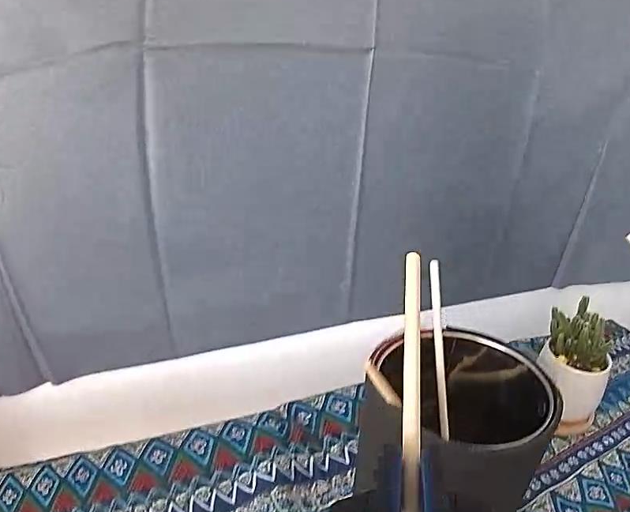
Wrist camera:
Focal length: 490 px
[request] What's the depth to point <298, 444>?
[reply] Roughly 392 mm from the viewpoint.
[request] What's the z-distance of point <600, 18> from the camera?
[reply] Point <600, 18> sits about 487 mm away.
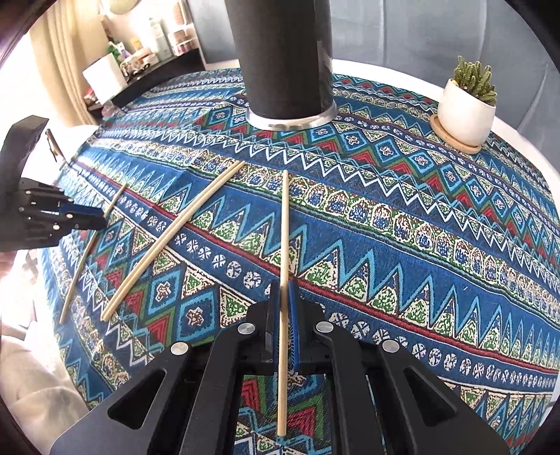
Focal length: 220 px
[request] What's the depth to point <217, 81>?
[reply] Roughly 370 mm from the viewpoint.
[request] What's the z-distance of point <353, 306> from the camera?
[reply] Point <353, 306> sits about 119 mm away.
